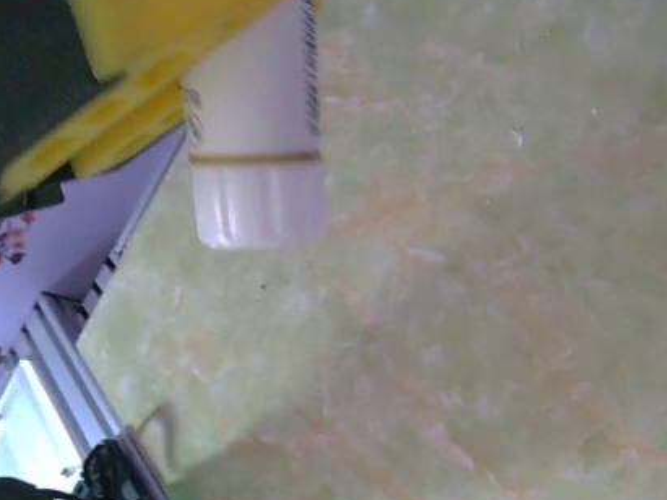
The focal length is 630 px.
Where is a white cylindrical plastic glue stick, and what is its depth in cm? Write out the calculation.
Location: (252, 94)
Edge pixels: (184, 91), (317, 84)
Apparent size = √((317 − 184)² + (91 − 84)²) = 133 px
Physical size ≈ 2.4 cm
Distance = focal length × physical size ÷ apparent size = 630 × 2.4 ÷ 133 = 11.4 cm
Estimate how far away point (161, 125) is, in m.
0.13
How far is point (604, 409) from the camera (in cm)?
31.4
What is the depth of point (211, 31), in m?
0.10
